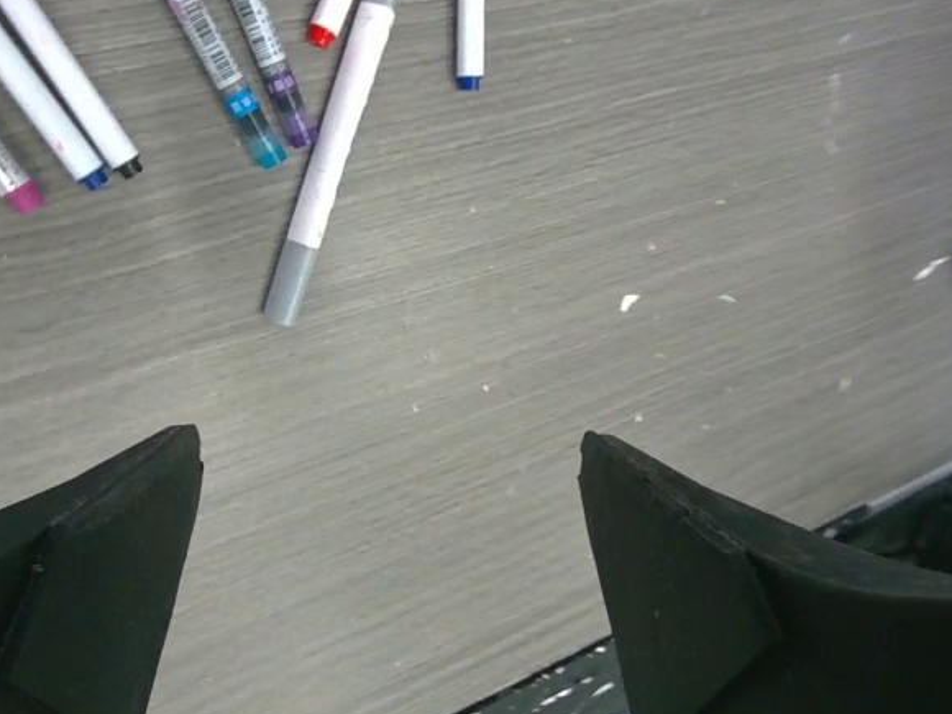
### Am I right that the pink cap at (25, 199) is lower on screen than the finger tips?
No.

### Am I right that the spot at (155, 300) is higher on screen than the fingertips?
Yes.

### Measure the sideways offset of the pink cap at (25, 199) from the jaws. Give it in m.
0.112 meters left.

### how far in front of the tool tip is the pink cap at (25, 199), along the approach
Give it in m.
0.094 meters.

